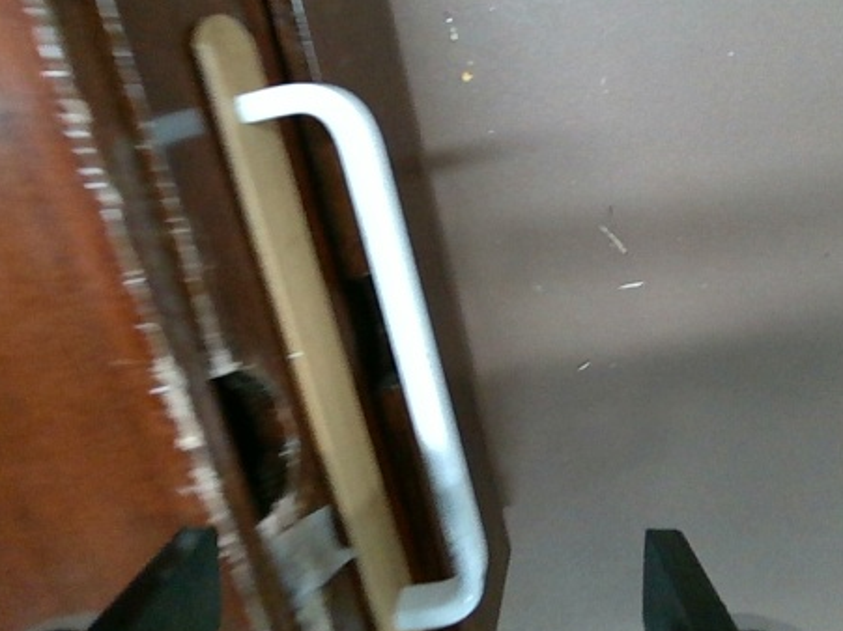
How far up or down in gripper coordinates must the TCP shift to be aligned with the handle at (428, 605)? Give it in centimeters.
down 4.2
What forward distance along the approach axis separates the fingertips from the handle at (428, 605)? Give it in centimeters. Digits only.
4.8
